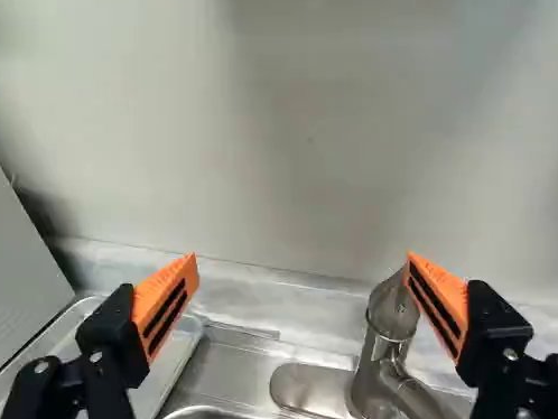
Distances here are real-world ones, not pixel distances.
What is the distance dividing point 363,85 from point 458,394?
1.299 ft

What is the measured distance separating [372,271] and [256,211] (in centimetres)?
18.4

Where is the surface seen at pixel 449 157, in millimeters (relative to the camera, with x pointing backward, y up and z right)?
(-262, 54, 179)

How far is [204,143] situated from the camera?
0.33m

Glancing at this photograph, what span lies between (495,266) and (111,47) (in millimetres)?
521

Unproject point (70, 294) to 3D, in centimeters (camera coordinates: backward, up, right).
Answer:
(-46.3, -13.8, -33.9)

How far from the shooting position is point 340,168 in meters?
0.30

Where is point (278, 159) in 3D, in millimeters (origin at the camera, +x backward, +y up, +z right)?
(-318, 59, 0)

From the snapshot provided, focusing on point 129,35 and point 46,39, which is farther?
point 46,39

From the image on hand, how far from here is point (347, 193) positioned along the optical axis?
12.47 inches

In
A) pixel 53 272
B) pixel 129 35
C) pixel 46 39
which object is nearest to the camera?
pixel 129 35

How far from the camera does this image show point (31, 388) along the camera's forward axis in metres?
0.10

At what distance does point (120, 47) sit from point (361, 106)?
27.0 centimetres

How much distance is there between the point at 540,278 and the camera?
1.000 feet

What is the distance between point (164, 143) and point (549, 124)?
418mm

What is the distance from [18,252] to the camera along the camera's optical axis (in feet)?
1.25

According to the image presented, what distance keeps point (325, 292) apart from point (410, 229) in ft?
0.49

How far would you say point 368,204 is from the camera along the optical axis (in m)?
0.32

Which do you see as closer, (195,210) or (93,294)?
(195,210)

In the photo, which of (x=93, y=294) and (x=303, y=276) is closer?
(x=303, y=276)

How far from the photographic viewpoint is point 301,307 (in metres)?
0.41

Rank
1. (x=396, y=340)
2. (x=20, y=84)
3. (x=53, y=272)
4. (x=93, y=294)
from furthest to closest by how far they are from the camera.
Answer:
(x=93, y=294) → (x=53, y=272) → (x=20, y=84) → (x=396, y=340)

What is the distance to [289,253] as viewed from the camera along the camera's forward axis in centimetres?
39.3
